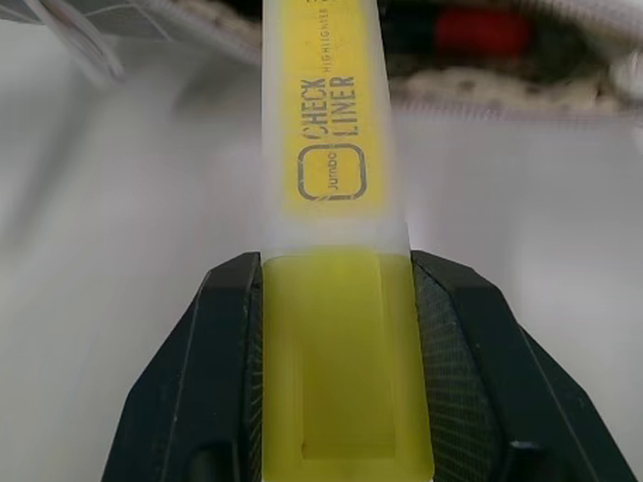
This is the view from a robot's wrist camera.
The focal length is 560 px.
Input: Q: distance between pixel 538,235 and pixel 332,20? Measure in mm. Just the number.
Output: 120
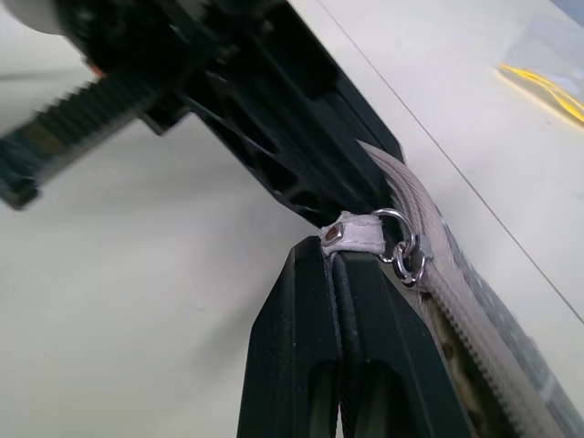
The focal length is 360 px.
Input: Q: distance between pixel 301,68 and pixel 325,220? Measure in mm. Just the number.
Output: 40
